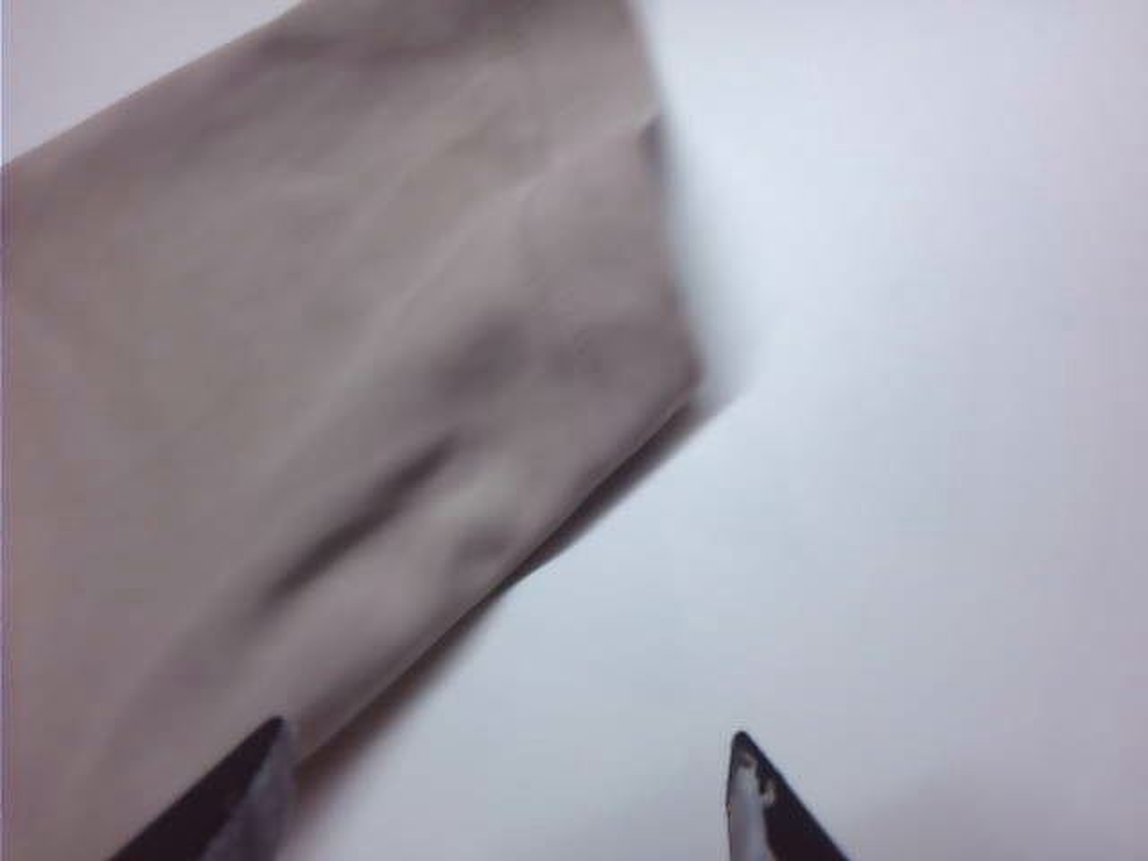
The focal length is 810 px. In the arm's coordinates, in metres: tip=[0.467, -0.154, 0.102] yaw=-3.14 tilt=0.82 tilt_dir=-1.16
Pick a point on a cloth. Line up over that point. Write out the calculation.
Cloth: at (325, 397)
Where the gripper would land: (669, 686)
Error right in the image: about -0.080 m
Error up in the image: about 0.059 m
Image right, in the arm's axes = (cos(yaw), sin(yaw)) = (cos(-3.14), sin(-3.14)) = (-1.000, -0.002)
Image up, in the arm's axes = (-sin(yaw), cos(yaw)) = (0.002, -1.000)
Move = error right * image right + error up * image up = -0.080 * (-1.000, -0.002) + 0.059 * (0.002, -1.000) = (0.080, -0.059) m
Goal = tip + move = (0.467, -0.154) + (0.080, -0.059) = (0.547, -0.213) m
Length of the move = sqrt(0.080^2 + (-0.059)^2) = 0.099 m
Already lined up (within 0.02 m)? 0.099 >= 0.02, so no
